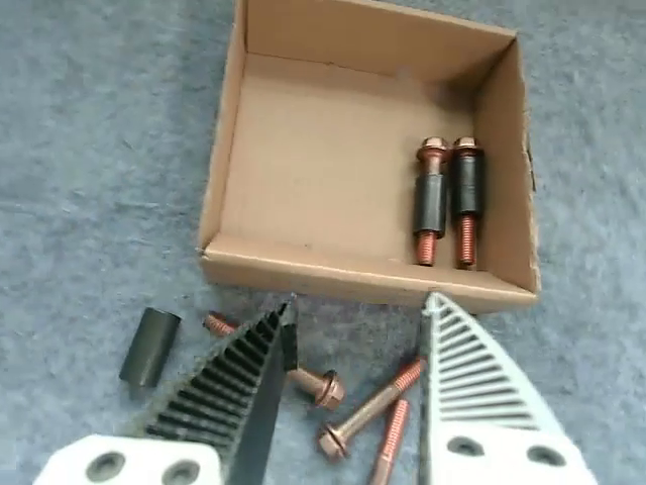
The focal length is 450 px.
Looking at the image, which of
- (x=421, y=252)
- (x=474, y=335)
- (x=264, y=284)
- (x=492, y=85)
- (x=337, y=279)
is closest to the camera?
(x=474, y=335)

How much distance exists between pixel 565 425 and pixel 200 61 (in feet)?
0.952

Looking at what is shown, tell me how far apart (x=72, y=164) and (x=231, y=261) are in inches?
4.73

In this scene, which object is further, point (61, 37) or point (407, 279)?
point (61, 37)

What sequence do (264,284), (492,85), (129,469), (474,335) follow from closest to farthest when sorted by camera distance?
(129,469)
(474,335)
(264,284)
(492,85)

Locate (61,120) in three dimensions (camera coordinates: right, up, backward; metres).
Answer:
(-0.142, 0.067, -0.250)

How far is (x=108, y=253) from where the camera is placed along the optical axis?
233 millimetres

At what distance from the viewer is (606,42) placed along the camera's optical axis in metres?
0.330

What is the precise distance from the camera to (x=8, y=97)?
249mm

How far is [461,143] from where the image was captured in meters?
0.262

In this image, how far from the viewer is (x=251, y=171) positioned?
0.255m

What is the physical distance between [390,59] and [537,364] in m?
0.193

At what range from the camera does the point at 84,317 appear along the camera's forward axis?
0.729ft

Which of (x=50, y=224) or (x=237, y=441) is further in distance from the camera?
(x=50, y=224)

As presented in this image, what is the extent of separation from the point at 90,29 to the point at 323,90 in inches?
5.55

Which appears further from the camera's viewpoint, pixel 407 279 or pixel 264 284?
pixel 264 284

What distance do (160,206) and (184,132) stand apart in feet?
0.152

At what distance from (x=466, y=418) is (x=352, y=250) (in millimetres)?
171

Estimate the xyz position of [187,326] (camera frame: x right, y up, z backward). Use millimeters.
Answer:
(-67, -42, -229)

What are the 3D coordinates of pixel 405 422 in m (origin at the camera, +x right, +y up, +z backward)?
(0.042, -0.090, -0.227)

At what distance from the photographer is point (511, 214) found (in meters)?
0.235

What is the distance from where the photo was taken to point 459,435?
0.252ft

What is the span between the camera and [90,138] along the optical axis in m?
0.249
